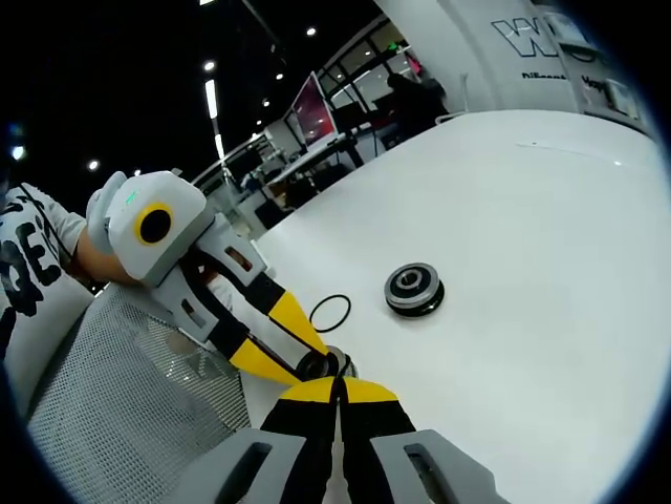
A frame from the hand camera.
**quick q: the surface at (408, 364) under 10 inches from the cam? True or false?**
True

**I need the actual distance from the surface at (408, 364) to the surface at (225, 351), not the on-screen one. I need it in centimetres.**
11.5 centimetres

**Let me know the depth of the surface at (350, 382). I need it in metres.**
0.093 metres

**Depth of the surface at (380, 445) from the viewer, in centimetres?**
5.1 centimetres

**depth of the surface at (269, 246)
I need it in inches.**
17.8 inches

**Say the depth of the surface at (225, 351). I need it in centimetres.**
12.0 centimetres

